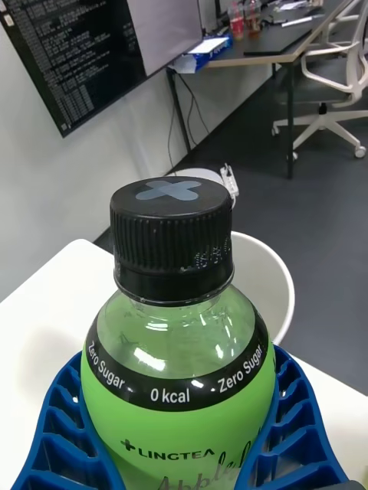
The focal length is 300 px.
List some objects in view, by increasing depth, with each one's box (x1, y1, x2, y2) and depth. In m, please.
1. white trash bin: [232, 232, 295, 345], 0.409 m
2. black monitor screen: [0, 0, 202, 136], 1.218 m
3. wooden desk: [167, 0, 352, 178], 1.628 m
4. black desk mat: [243, 21, 313, 55], 1.628 m
5. white office chair: [272, 0, 368, 158], 1.734 m
6. white power strip: [220, 163, 239, 199], 2.106 m
7. white trash bin: [169, 168, 224, 185], 2.203 m

